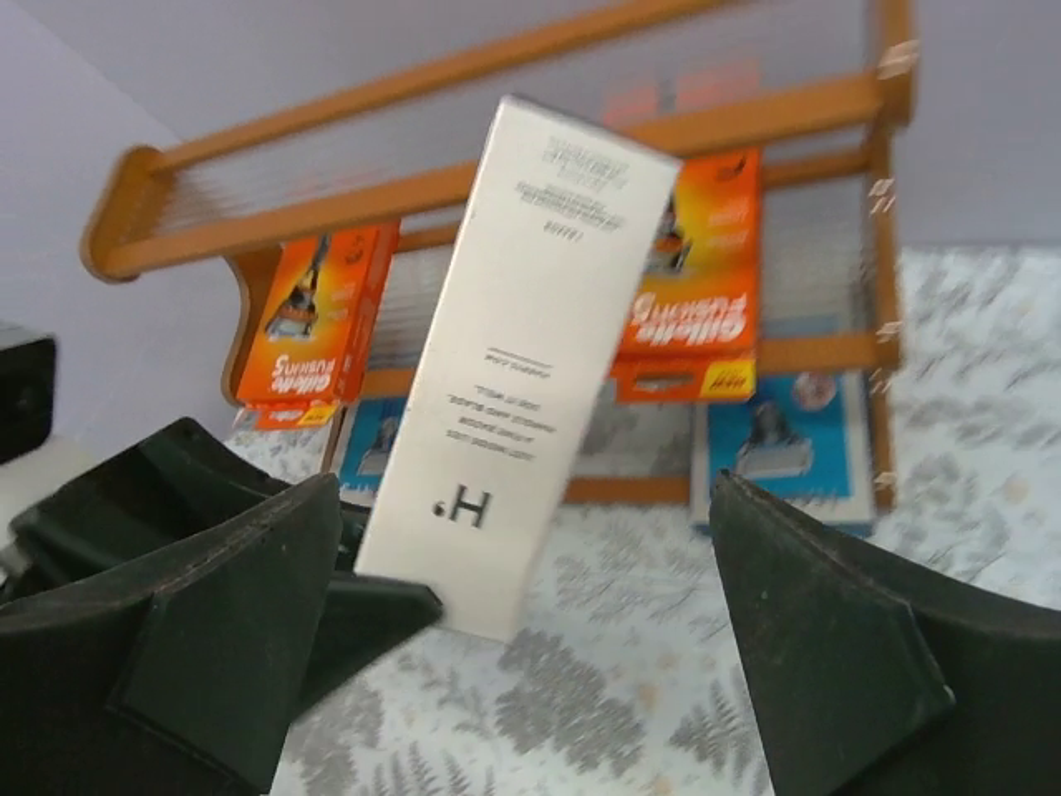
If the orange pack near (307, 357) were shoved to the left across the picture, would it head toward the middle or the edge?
The edge.
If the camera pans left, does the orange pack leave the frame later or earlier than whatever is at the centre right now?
Later.
